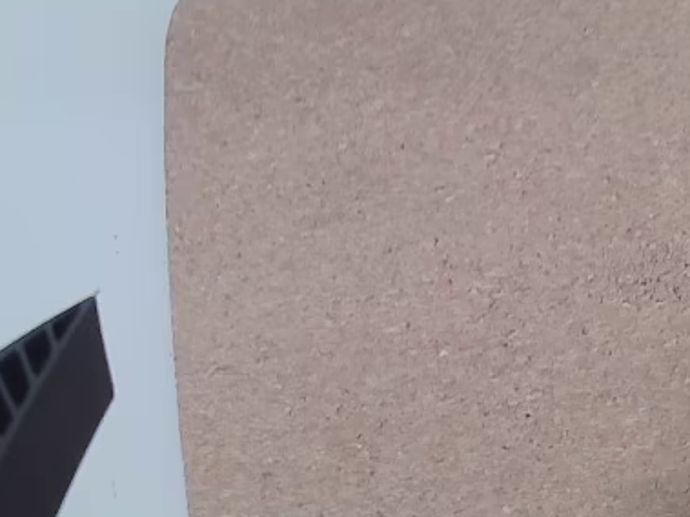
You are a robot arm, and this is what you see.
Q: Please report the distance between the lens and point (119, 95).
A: 10.5 in
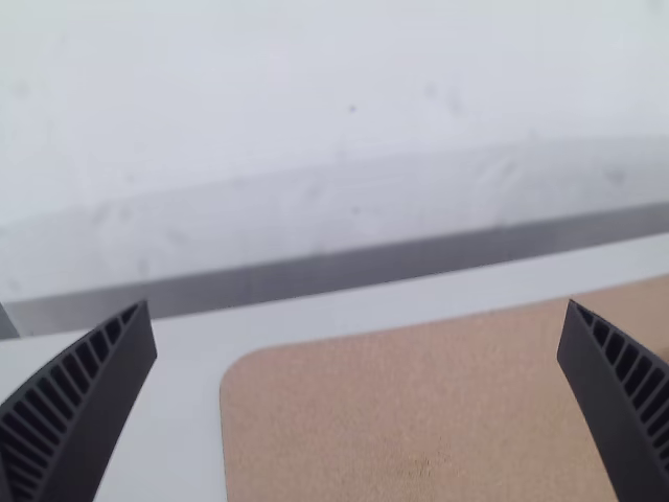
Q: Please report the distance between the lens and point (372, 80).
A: 24.9 in
